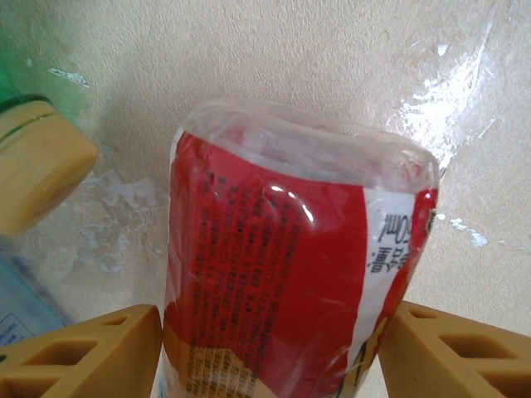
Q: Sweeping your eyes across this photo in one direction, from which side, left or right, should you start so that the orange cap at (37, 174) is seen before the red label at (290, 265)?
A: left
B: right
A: A: left
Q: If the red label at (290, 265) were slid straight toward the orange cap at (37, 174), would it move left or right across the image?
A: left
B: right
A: A: left
